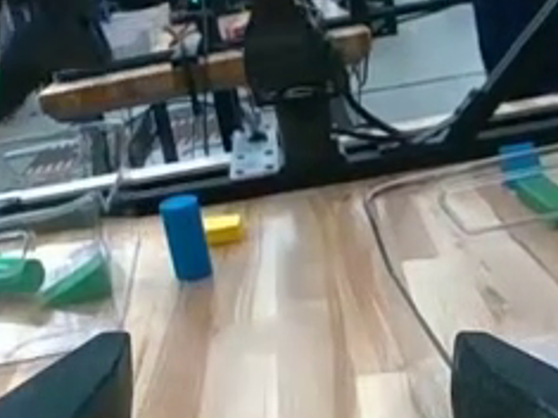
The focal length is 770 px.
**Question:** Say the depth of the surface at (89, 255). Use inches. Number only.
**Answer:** 21.2

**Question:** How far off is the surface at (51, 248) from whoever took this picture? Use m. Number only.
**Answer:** 0.525

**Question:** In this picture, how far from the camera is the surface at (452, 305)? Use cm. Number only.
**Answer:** 49.8

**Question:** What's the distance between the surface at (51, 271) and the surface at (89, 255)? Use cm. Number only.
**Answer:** 2.9

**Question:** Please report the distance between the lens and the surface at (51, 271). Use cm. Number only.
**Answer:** 53.1

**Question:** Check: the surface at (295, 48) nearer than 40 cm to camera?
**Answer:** No

